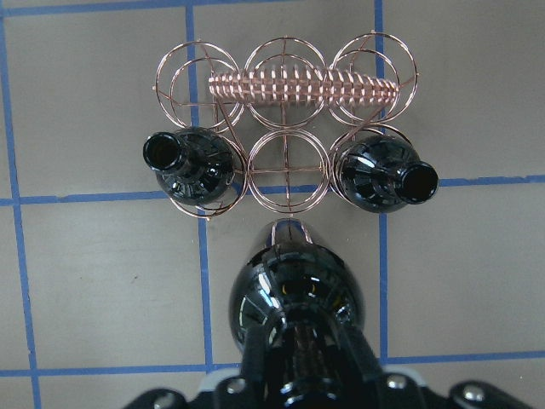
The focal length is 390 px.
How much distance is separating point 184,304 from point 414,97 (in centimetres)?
40.4

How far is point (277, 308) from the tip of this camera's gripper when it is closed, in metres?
0.024

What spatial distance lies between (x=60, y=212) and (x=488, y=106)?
57.2cm

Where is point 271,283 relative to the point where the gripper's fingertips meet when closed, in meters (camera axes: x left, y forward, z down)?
(0.014, 0.033, -0.020)

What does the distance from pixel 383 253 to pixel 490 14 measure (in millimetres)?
329

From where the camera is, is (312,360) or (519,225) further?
(519,225)

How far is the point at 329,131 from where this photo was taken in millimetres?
502

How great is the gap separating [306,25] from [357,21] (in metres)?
0.063

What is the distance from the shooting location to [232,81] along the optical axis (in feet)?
0.622

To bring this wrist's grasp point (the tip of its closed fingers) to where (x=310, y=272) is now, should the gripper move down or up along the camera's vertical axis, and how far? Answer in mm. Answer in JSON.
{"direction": "up", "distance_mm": 26}

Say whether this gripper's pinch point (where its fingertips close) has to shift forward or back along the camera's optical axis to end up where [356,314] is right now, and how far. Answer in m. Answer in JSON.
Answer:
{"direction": "forward", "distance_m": 0.040}

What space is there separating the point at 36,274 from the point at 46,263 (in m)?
0.021

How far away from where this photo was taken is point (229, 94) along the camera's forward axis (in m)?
0.191

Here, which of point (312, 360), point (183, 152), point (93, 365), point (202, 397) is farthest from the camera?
point (93, 365)

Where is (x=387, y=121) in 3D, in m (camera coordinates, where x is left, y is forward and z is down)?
(-0.139, 0.500, -0.102)

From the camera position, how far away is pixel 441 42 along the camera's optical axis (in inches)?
19.39

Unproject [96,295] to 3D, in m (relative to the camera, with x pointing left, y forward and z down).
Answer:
(0.243, 0.529, 0.126)

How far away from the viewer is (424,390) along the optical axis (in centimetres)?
10.8

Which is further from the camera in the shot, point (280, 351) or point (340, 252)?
point (340, 252)

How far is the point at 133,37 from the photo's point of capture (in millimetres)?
494

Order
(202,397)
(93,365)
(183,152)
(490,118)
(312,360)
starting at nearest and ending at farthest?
(202,397)
(312,360)
(183,152)
(490,118)
(93,365)

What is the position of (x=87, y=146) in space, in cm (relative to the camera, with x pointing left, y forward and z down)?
(24.7, 50.9, -7.1)

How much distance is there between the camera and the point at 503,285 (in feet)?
1.716

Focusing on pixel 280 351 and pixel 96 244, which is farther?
pixel 96 244

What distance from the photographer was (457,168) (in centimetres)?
50.8

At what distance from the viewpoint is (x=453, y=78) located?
19.57 inches

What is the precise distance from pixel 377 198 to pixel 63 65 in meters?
0.428
